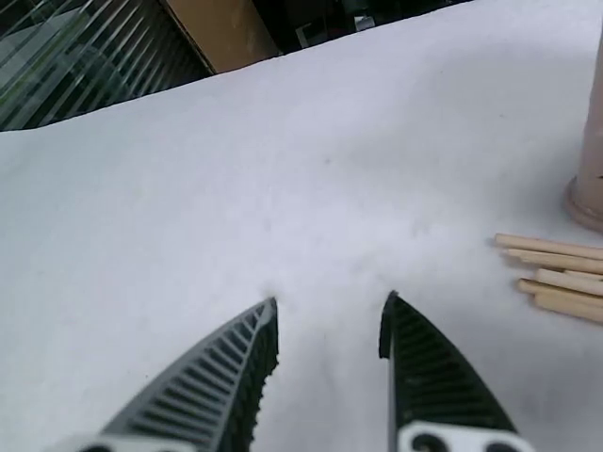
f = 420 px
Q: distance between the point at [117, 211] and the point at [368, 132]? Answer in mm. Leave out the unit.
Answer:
209
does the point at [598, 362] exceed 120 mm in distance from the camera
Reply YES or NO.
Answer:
YES
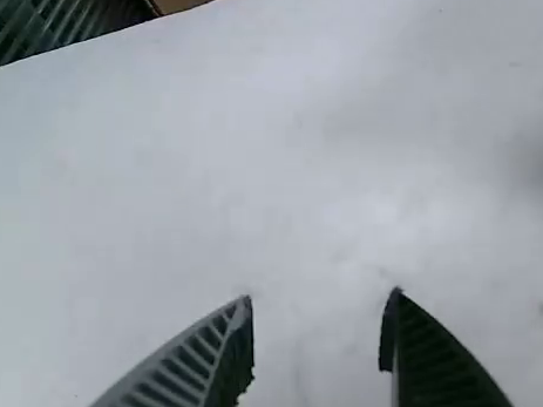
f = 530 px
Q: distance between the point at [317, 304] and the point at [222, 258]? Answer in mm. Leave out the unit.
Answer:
56
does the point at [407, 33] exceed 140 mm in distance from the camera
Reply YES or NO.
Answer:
YES
